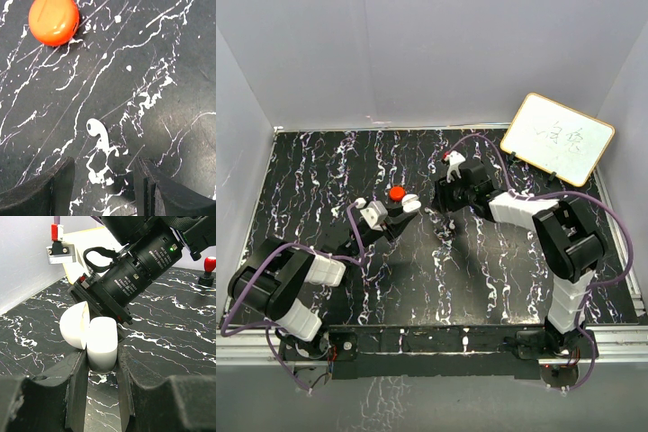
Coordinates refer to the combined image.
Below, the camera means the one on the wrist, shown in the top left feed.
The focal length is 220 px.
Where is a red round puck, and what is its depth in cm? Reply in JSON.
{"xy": [53, 21], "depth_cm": 19.7}
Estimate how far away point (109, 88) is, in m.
0.202
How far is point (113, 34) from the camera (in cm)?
20.3
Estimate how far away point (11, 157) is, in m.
0.228
